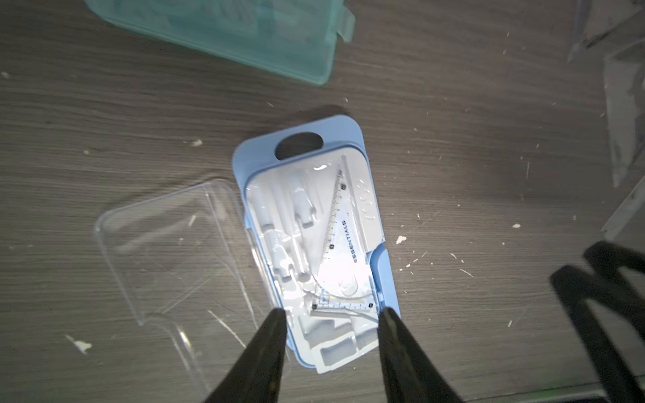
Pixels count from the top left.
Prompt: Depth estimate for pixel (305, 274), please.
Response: 0.185m.

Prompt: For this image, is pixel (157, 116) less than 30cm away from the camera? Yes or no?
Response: Yes.

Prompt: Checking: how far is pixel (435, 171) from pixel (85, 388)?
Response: 0.347m.

